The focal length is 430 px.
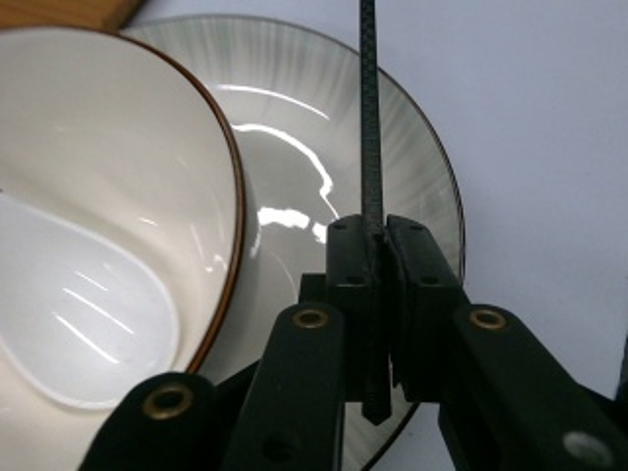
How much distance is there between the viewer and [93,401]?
120mm

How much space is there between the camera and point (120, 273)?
0.420 feet

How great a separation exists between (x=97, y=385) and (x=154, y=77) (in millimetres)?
85

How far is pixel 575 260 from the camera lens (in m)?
0.151

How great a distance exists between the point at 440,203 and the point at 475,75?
83 millimetres

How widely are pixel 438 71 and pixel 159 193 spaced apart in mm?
130

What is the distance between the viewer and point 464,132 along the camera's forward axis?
0.175 metres

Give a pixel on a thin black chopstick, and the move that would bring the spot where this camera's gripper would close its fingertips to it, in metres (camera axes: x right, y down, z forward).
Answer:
(371, 118), offset (-0.001, -0.037, -0.009)

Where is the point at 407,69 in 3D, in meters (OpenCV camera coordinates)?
(0.042, -0.075, 0.189)

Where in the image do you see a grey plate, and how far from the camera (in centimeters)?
(314,148), 16.4 centimeters

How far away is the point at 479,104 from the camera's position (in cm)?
17.9

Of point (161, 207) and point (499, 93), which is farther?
point (499, 93)

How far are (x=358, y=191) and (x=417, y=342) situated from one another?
0.288ft

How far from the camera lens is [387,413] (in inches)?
3.40

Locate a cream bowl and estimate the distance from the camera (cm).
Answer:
(69, 197), 14.5 cm

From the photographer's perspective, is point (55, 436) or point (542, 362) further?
point (55, 436)

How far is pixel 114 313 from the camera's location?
0.126m

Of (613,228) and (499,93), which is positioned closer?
(613,228)

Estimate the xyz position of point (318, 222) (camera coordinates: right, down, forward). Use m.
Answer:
(0.002, -0.005, 0.157)

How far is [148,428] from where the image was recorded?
55 millimetres

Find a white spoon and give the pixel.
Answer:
(59, 295)
